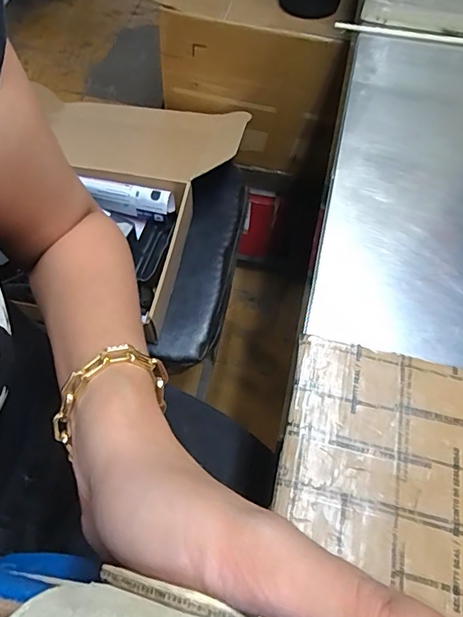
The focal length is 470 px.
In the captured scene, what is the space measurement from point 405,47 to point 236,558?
23.85 inches

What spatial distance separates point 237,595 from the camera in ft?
0.39

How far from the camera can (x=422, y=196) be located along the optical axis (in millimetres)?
436

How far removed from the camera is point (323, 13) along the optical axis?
73.4cm

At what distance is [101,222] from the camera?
0.32 m

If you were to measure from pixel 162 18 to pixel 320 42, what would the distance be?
25.3cm

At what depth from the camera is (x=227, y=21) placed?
26.85 inches

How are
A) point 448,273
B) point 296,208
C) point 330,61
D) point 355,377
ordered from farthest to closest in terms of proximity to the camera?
point 296,208 → point 330,61 → point 448,273 → point 355,377

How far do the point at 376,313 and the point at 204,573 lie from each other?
282 mm

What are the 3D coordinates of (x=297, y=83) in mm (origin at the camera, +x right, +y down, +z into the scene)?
(102, -361, 747)

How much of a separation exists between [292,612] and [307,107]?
0.79 metres

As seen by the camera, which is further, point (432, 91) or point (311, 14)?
point (311, 14)

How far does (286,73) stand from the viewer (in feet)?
2.41

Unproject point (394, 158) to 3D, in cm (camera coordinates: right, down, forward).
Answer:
(15.0, -14.2, 45.2)

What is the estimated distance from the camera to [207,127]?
0.78 metres

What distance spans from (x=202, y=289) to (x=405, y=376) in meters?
0.32

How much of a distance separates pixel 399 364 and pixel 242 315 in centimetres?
94.1

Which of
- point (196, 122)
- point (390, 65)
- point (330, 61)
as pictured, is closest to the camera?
point (390, 65)

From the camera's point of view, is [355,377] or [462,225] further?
[462,225]

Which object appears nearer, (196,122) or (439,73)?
(439,73)

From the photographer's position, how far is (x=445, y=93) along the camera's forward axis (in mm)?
629

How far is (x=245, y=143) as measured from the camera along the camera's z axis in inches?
34.59

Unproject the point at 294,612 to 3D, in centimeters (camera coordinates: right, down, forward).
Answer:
(1.3, 6.7, 11.2)
